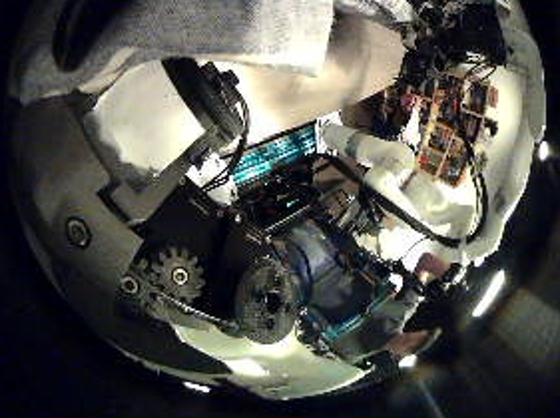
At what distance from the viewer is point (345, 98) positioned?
1.099 ft

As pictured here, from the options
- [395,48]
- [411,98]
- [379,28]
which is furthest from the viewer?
[411,98]

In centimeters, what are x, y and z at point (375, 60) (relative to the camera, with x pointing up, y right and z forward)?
(44.5, 35.3, 28.0)

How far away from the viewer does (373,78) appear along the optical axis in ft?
1.088

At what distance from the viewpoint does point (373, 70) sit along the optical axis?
307 mm

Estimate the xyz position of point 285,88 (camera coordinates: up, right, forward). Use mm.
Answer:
(240, 14, 240)

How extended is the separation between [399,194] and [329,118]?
34.4 cm

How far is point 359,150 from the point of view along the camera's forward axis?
0.388 m

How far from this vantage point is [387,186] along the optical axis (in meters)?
0.323

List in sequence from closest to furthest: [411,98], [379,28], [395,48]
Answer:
[379,28], [395,48], [411,98]

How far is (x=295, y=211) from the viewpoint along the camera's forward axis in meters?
0.457

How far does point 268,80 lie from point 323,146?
372mm

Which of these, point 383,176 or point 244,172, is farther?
point 244,172

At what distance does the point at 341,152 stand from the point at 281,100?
0.940ft

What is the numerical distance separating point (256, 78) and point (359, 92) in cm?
36.4

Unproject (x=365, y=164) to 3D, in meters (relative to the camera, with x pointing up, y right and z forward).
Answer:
(0.109, 0.254, 0.404)

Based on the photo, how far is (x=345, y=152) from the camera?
0.438m

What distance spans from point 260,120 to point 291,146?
0.225 metres

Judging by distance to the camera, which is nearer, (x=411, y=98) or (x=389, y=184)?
(x=389, y=184)

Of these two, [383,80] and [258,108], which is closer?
[258,108]

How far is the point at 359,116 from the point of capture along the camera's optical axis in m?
1.561

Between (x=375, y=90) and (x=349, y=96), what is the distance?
175mm

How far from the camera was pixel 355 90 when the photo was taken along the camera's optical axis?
331 millimetres
